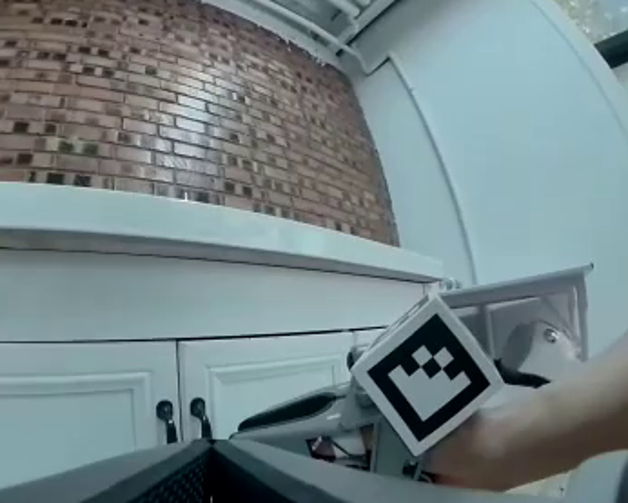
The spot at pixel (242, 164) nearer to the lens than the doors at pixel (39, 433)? No.
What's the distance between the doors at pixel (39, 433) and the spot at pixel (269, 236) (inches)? Roughly 12.8 in.
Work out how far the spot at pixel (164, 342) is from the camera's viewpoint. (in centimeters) Roughly 24.1 cm.
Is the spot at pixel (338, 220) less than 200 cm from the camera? Yes.
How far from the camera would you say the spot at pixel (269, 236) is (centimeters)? Roughly 33.0 cm.
